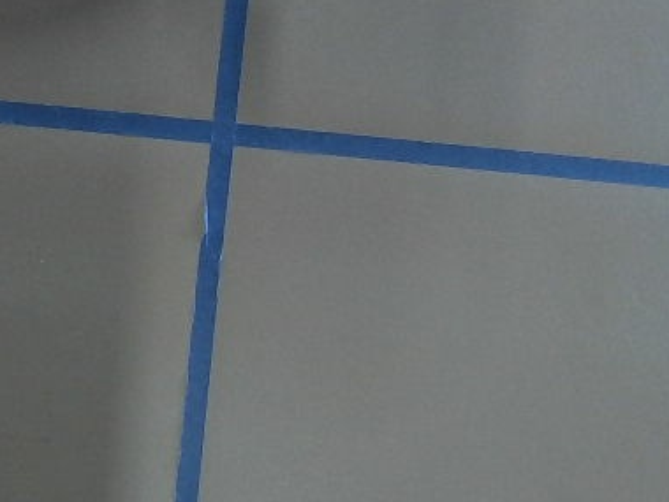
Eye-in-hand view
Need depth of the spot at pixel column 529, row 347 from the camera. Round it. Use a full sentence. The spot at pixel column 529, row 347 sits 36 cm from the camera.
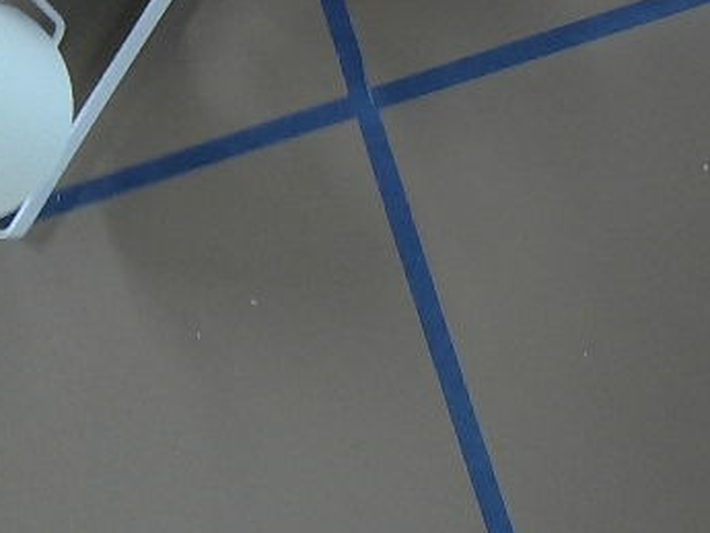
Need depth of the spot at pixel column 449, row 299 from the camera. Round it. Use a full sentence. The spot at pixel column 449, row 299 sits 39 cm from the camera.
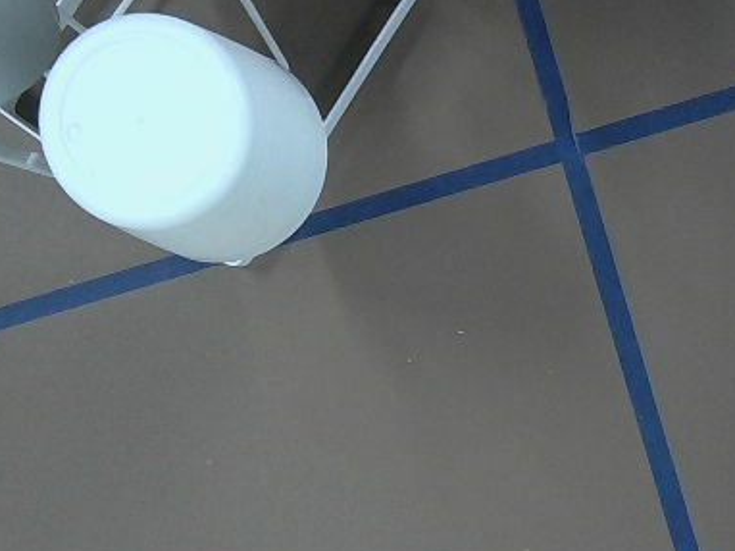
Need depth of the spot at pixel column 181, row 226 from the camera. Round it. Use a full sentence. The spot at pixel column 181, row 226 sits 25 cm from the camera.
